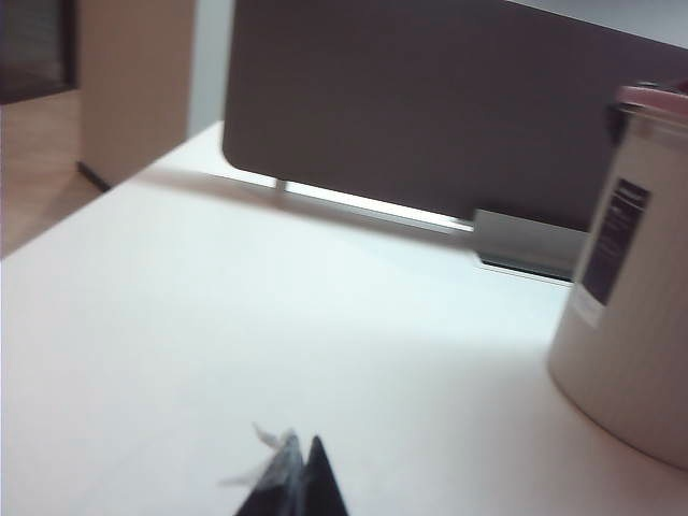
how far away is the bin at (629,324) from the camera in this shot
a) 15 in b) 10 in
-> a
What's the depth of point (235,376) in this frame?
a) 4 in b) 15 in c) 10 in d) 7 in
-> b
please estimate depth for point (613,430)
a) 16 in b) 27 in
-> a
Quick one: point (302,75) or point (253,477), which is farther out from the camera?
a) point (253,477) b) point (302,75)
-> b
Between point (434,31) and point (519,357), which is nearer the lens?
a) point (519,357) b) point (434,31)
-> a
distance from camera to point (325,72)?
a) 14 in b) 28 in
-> b
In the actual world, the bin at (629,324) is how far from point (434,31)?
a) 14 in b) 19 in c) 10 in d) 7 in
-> b
